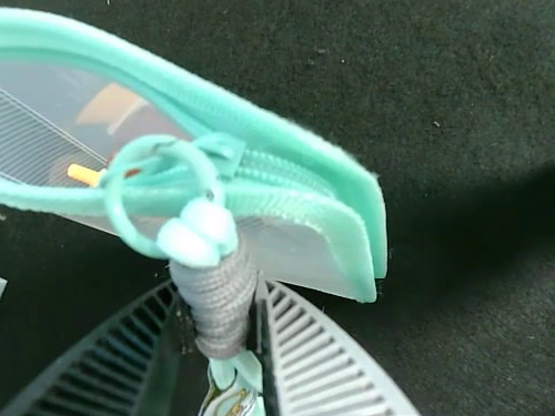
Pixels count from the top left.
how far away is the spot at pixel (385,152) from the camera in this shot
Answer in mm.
301 mm
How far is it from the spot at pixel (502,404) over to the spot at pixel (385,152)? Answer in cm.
14.9 cm
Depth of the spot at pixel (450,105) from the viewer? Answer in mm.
298 mm
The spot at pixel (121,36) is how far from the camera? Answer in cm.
33.9 cm
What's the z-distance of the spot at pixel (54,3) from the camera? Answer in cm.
34.6 cm
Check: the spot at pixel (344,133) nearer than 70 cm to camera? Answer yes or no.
yes
